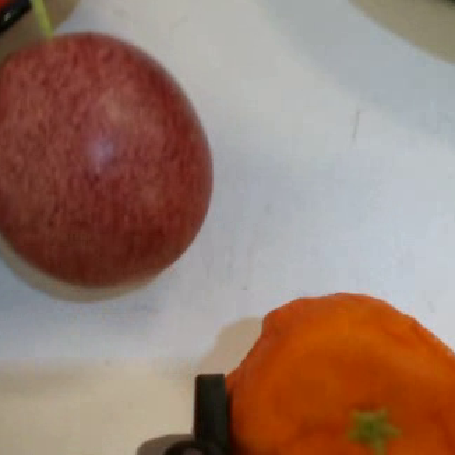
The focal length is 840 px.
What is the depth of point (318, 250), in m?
0.255
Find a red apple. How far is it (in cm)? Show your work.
Pixel: (94, 163)
Opposite edges: (50, 39), (131, 281)
Size in pixels = √((131 − 50)² + (281 − 39)²) = 255 px
Real size ≈ 6.5 cm
Depth = focal length × real size / size in pixels = 840 × 6.5 / 255 = 21.4 cm
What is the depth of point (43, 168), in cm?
20.5
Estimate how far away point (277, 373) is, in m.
0.163
